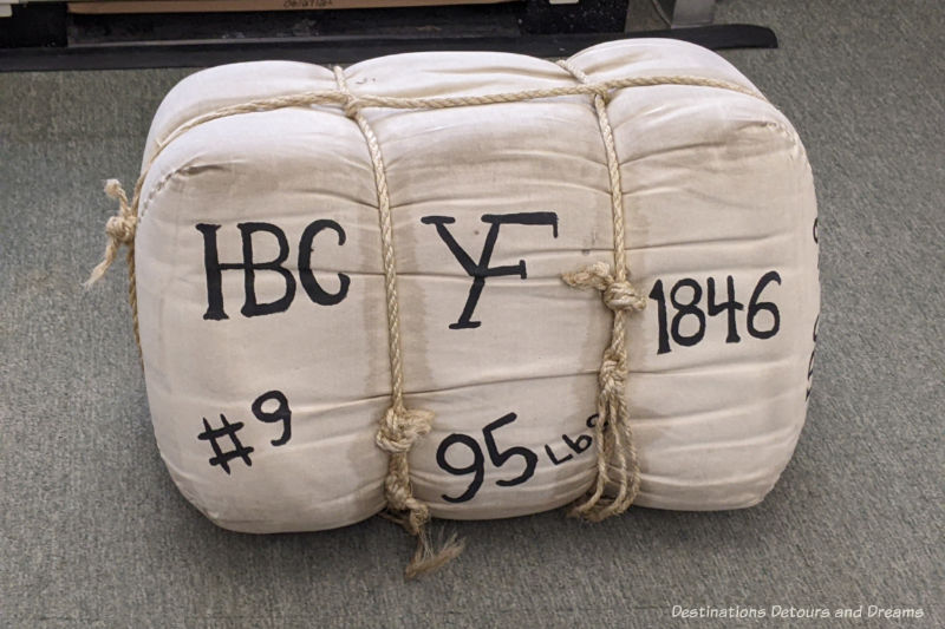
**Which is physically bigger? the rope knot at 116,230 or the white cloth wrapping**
The white cloth wrapping.

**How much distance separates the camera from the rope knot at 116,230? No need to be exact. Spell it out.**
One hundred fifty-six centimetres.

